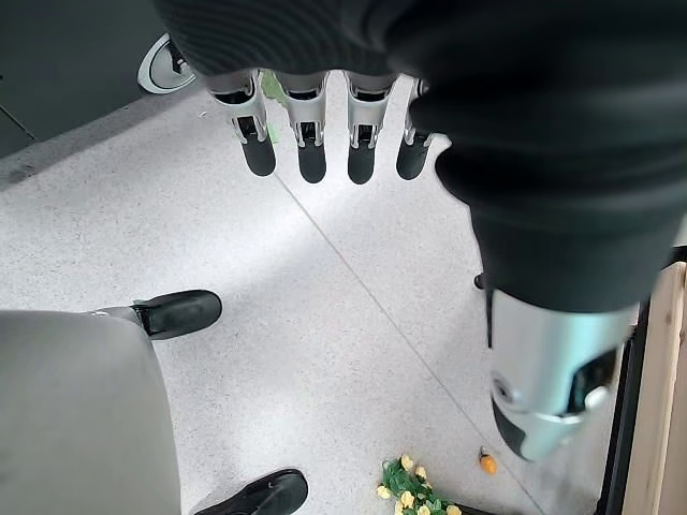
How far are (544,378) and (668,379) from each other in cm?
44.1

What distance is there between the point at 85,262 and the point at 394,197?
0.560 m

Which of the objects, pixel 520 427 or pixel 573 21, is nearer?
pixel 573 21

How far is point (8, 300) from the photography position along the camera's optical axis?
475 millimetres

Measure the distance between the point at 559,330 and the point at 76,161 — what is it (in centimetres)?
69.1

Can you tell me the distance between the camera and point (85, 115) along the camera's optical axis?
0.501m

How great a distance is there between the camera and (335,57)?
7.3 cm

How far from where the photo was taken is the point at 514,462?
0.687m

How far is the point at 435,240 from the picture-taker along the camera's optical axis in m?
0.737

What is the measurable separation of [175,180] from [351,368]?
1.483 feet

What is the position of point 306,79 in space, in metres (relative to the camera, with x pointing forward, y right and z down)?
(0.117, -0.015, -0.068)

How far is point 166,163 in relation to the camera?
57.6 cm

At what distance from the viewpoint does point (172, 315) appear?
0.511 metres

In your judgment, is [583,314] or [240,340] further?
[240,340]

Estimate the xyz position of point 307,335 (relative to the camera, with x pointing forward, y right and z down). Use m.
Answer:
(0.605, -0.078, 0.105)

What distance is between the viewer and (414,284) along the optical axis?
0.698 meters

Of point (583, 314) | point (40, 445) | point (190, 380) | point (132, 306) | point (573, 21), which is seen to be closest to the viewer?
point (573, 21)

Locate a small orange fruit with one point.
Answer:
[488,466]
